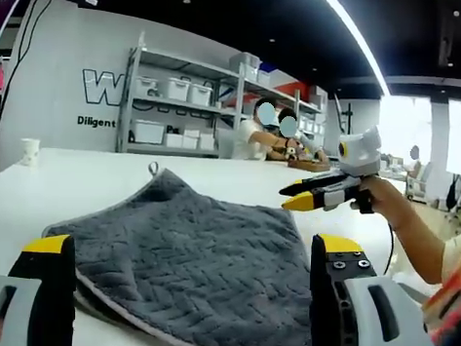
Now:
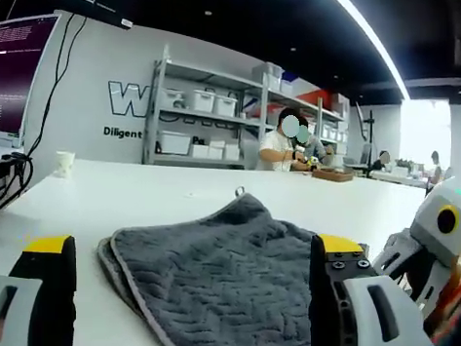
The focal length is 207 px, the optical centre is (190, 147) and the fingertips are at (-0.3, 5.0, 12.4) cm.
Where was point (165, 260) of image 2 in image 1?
[118, 254]
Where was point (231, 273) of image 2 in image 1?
[183, 253]
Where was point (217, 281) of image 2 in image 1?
[176, 264]
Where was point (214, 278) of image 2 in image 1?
[171, 262]
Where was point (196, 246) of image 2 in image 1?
[138, 232]
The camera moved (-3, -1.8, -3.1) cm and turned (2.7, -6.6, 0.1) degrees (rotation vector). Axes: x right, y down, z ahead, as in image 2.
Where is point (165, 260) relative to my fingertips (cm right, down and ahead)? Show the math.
Same point in image 1: (118, 254)
Lens distortion: too large to triangulate
Depth by eye ~ 24.1 cm
Right of the camera ~ -3.3 cm
Down from the camera ~ 14.8 cm
Offset = (right, down, depth) - fingertips = (-3.3, 14.8, 24.1) - (-0.3, 5.0, 12.4) = (-3.0, 9.8, 11.7) cm
Would the fingertips close on that exact spot? no
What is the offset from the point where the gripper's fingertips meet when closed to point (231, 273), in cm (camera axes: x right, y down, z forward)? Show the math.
Same point in image 1: (183, 253)
Lens distortion: too large to triangulate
Depth by eye ~ 22.9 cm
Right of the camera ~ 5.4 cm
Down from the camera ~ 16.3 cm
Offset = (right, down, depth) - fingertips = (5.4, 16.3, 22.9) - (-0.3, 5.0, 12.4) = (5.7, 11.3, 10.5) cm
Would the fingertips close on that exact spot? no
